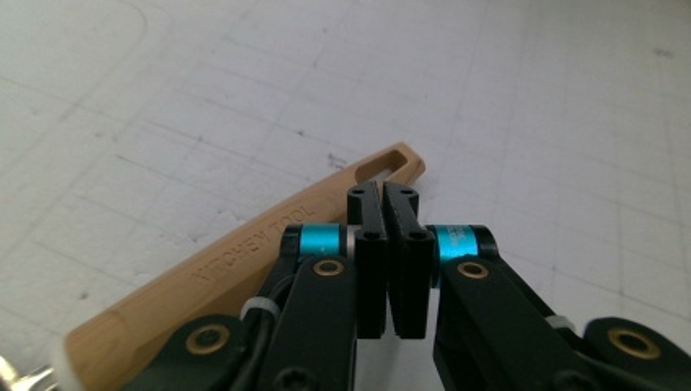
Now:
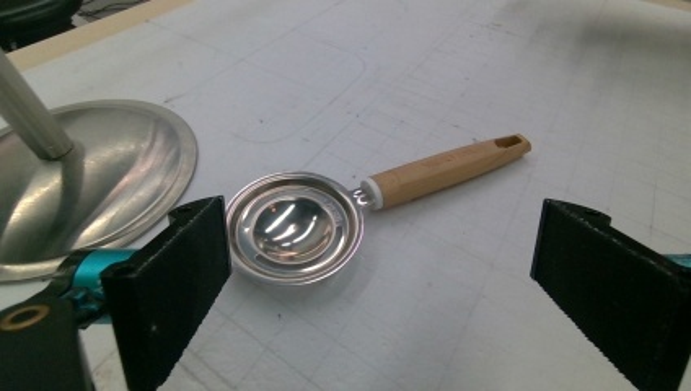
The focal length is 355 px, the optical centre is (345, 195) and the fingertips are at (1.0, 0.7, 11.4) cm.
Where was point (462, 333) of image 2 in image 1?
out of view
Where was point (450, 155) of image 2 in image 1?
[260, 232]
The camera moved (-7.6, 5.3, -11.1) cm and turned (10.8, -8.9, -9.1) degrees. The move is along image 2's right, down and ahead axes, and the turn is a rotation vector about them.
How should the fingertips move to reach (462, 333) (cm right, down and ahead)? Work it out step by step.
In image 1: out of view, so can't triangulate
Depth ≈ 16.4 cm
Right of the camera = (x − centre x) × depth / focal length = (462 − 345) × 16.4 / 355 = 5.4 cm
Down from the camera = (y − centre y) × depth / focal length = (333 − 195) × 16.4 / 355 = 6.4 cm
Offset = (right, down, depth) − fingertips = (5.4, 6.4, 16.4) − (1.0, 0.7, 11.4) = (4.4, 5.7, 5.0) cm
Is that point where the fingertips would close? no
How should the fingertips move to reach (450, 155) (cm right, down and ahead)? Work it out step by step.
In image 1: (260, 232)
Lens distortion: small
Corrected for the turn = (260, 232) rotated by (-10.8, 8.9, 9.1) degrees = (305, 290)
Parallax in x = 305 − 450 = -145 px
Pixels from centre = 305 − 345 = -40 px
Depth = (focal length × move right − pixels from centre × move ahead) / parallax = (355 × (-7.6) − (-40) × (-11.1)) / (-145) = (-2698 − 444) / (-145) = -3142 / (-145) = 21.7 cm
Right of the camera = (x − centre x) × depth / focal length = (450 − 345) × 21.7 / 355 = 6.4 cm
Down from the camera = (y − centre y) × depth / focal length = (155 − 195) × 21.7 / 355 = -2.4 cm
Offset = (right, down, depth) − fingertips = (6.4, -2.4, 21.7) − (1.0, 0.7, 11.4) = (5.4, -3.1, 10.3) cm
Is that point where the fingertips would close? no
